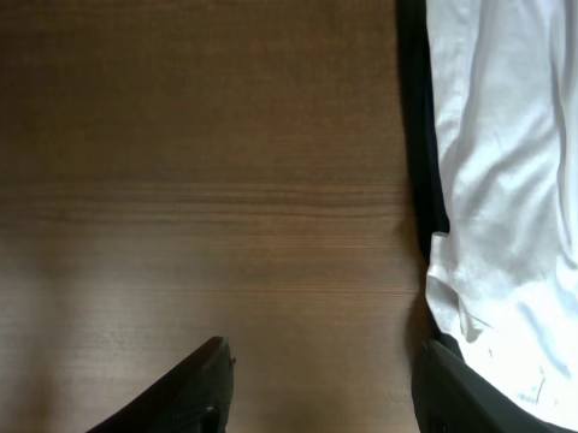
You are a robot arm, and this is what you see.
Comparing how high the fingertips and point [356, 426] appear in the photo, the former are higher.
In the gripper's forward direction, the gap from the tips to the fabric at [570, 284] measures 17.2 cm.
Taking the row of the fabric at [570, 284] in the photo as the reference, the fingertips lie below it.
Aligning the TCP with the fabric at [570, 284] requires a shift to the right.
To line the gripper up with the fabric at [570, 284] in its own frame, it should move 18.4 cm to the right and 9.6 cm down.
